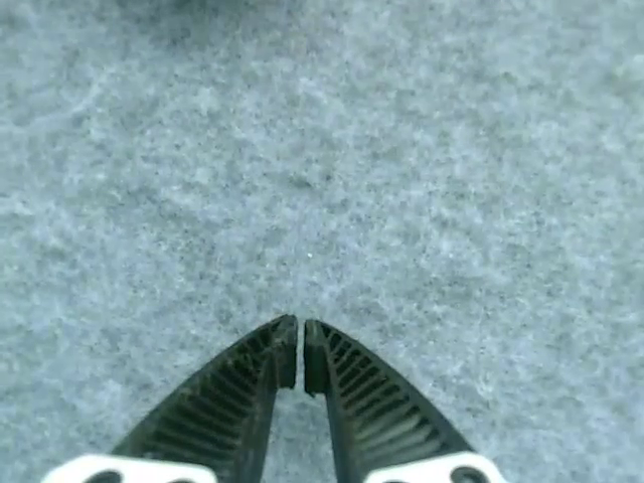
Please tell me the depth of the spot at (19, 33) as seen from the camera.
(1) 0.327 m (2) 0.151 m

(2)

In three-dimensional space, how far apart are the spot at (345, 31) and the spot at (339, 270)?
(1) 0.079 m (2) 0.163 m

(1)

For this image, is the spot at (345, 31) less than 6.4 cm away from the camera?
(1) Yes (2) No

(2)

